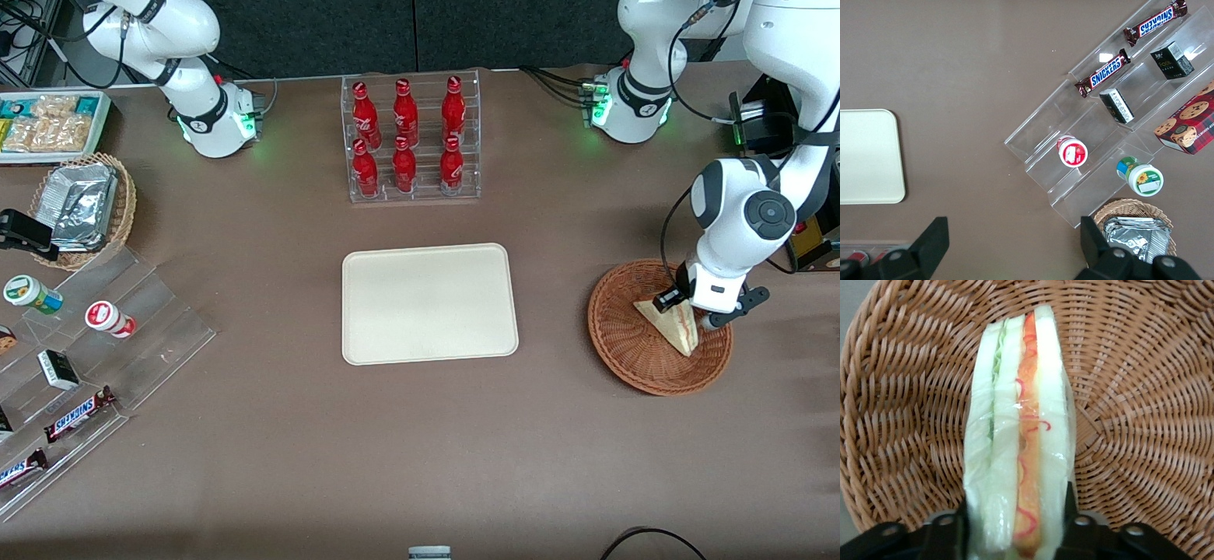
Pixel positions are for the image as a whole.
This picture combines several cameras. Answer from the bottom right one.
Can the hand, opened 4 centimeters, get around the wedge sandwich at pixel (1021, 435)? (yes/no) No
